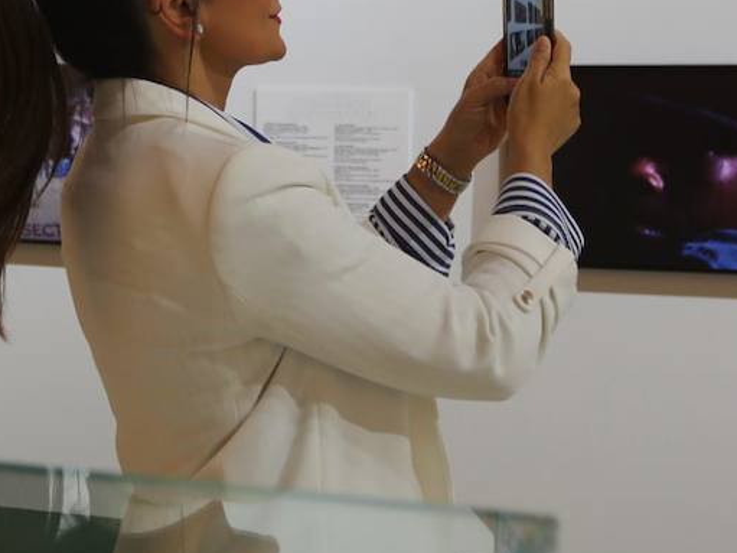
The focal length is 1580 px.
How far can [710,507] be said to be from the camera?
13.9 ft

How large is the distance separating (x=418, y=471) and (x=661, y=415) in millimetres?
2016

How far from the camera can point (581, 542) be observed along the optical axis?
171 inches

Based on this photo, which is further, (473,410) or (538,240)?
(473,410)

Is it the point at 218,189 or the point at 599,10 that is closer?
the point at 218,189

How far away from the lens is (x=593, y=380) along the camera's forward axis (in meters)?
4.28

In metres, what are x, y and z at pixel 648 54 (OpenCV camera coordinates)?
(0.72, -0.58, 4.16)

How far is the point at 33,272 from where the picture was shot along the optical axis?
4.70 m

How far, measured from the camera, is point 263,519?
1007 millimetres

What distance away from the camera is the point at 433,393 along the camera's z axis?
7.24 ft

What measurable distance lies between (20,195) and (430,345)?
2.14 ft

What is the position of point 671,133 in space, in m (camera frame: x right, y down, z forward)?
(0.78, -0.37, 4.14)

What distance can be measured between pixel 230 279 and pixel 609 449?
2.39 metres

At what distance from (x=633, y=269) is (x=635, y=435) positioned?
0.44 meters

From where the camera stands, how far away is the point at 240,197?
6.75ft

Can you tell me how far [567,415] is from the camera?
431 centimetres

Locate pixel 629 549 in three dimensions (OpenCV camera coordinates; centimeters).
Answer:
(68, 71, 431)

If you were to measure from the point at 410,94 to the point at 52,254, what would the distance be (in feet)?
3.93

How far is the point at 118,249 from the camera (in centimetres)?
219

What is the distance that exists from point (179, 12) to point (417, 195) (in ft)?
2.04

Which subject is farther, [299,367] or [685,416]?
[685,416]
